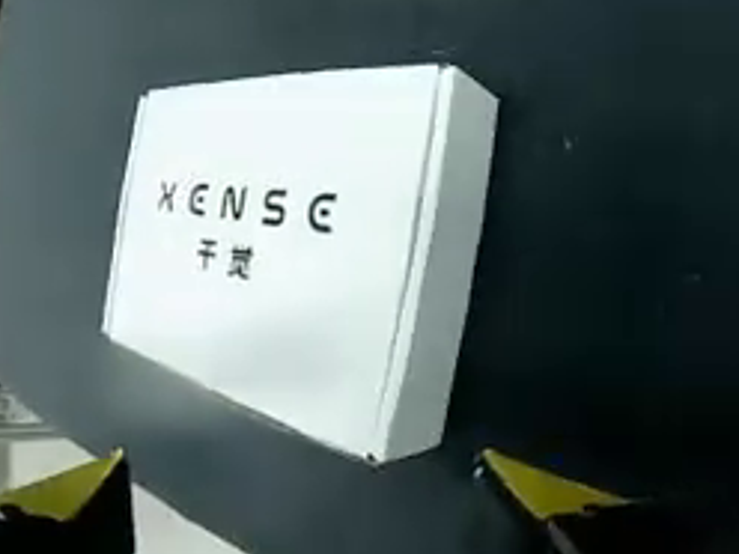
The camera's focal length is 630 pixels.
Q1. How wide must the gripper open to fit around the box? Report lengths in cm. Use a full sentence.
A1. The box is approximately 13.5 centimetres in width.

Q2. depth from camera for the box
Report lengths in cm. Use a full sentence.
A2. The box has a depth from the camera of 23.5 centimetres.

